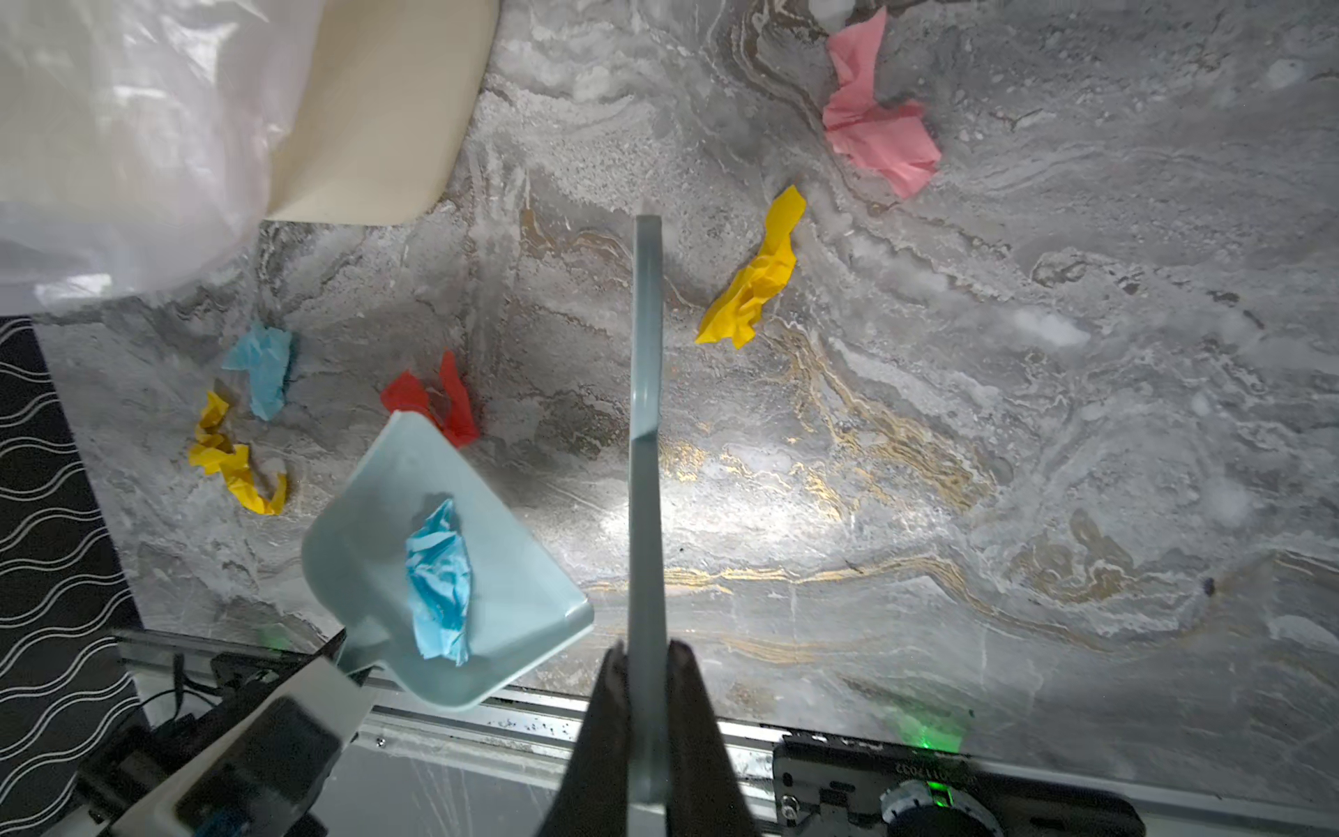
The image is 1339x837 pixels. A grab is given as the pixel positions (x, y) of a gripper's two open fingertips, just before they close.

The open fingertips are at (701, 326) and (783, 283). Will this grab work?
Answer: No

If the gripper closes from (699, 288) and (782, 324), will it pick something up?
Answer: Yes

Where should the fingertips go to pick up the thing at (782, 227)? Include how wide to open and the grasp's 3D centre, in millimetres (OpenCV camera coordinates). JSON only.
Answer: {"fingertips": [[726, 257], [796, 306]], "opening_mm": 47, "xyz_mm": [64, -66, 261]}

